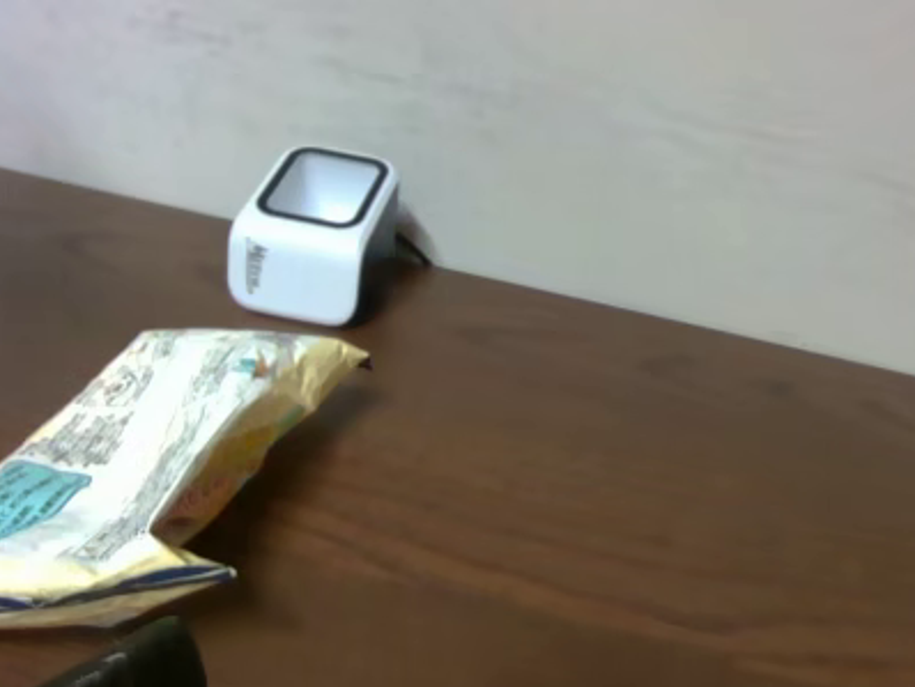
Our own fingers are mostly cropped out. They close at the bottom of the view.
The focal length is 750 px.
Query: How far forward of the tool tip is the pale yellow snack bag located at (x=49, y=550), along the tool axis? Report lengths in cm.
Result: 13.3
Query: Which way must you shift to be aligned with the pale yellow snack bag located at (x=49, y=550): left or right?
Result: left
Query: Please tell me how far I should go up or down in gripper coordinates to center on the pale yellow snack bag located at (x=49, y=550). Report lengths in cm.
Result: down by 7.4
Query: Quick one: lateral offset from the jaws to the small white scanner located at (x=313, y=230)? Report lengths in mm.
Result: left by 169
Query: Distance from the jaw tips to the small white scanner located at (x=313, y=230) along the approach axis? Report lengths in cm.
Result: 41.3
